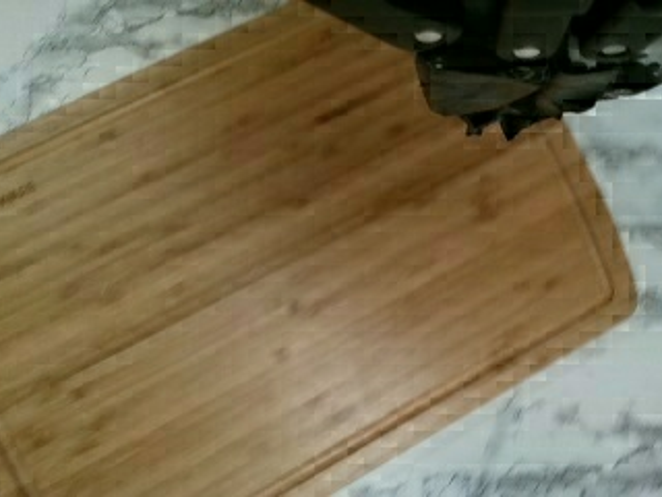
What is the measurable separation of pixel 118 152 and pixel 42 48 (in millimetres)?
101

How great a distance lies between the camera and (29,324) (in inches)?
16.05

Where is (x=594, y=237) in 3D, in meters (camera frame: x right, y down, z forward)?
(0.176, -0.008, 0.414)

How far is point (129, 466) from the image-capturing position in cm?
39.1

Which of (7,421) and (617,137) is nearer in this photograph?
(7,421)

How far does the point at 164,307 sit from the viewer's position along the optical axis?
16.02 inches

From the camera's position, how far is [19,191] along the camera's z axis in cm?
42.4

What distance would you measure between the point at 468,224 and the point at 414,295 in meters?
0.06

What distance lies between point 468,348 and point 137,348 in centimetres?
20.5

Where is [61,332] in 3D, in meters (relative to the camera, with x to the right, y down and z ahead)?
(-0.164, 0.051, 0.406)

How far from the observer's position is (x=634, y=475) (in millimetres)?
406

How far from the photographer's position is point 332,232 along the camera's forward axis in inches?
16.32

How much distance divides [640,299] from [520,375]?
10.4 centimetres

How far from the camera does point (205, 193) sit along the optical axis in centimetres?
42.0

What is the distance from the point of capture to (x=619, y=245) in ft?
1.35

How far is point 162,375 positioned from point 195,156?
0.14 metres

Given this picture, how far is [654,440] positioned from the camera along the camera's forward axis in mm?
409

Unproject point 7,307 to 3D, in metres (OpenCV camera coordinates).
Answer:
(-0.198, 0.036, 0.410)

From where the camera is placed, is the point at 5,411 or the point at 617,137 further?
the point at 617,137

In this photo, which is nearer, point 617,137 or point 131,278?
point 131,278

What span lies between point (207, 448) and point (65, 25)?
0.994 ft
